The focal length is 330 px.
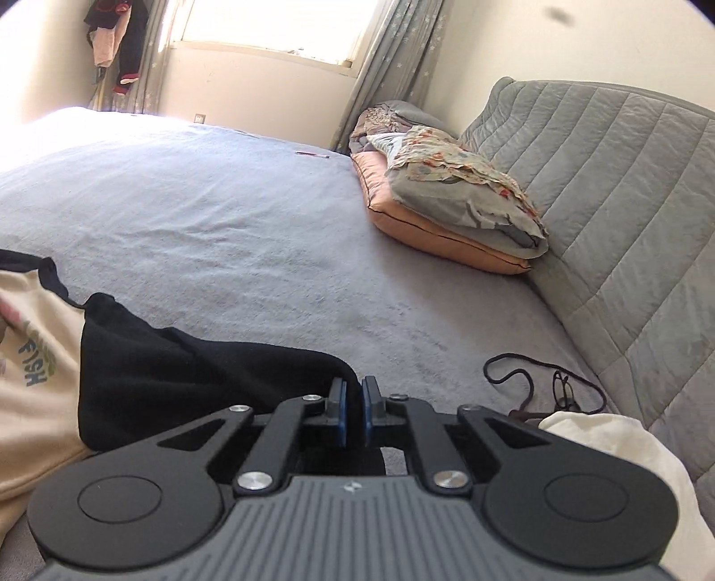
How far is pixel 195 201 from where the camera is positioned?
1.885 ft

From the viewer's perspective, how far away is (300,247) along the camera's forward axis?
0.54m

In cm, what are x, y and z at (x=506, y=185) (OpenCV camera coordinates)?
(32.5, -24.9, 61.9)

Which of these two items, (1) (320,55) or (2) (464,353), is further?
(1) (320,55)

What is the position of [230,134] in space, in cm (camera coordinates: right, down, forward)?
(-50.0, -68.6, 116.3)

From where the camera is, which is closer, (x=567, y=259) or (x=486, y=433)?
(x=486, y=433)

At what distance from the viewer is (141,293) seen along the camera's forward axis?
337 mm

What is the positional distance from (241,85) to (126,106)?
2.963 feet

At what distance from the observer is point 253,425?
0.268 ft

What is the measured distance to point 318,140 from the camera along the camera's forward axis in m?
2.16

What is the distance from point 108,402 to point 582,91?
48.24 inches

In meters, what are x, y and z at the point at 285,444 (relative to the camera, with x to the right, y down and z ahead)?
(-0.015, 0.032, 0.069)

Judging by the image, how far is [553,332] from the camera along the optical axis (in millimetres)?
568

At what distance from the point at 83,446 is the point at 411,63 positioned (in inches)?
100.34

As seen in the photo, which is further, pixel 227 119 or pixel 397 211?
pixel 227 119

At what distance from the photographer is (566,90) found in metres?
0.74

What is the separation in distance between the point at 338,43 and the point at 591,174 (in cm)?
216.3

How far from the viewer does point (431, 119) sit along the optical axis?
5.435 feet

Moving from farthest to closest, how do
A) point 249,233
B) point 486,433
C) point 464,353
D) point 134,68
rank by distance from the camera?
1. point 134,68
2. point 249,233
3. point 464,353
4. point 486,433

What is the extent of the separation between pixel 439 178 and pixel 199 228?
17.45 inches

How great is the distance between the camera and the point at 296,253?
0.52m

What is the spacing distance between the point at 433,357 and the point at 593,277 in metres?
0.44

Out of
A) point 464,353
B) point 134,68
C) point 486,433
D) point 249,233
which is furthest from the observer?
point 134,68
